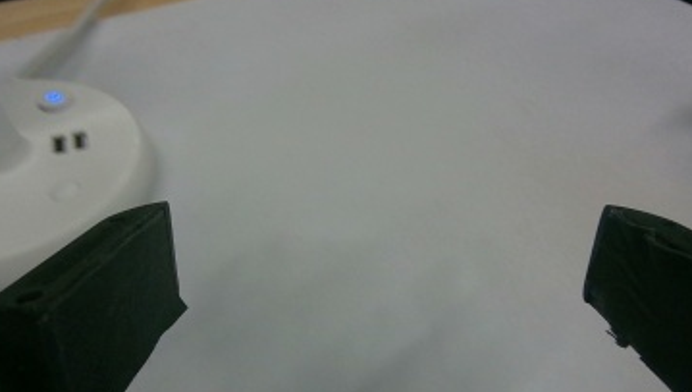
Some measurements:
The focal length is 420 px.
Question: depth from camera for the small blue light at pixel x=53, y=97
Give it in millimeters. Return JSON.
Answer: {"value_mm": 207}

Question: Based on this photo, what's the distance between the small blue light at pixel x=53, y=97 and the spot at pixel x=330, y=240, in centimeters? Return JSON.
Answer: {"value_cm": 15.7}

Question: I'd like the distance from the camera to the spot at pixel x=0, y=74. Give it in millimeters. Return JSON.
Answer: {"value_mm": 261}

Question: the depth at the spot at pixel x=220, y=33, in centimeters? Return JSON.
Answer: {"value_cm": 32.1}

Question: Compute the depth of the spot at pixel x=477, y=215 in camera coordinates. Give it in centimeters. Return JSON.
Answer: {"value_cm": 23.6}

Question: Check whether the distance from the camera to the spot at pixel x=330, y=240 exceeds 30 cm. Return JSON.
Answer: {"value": false}

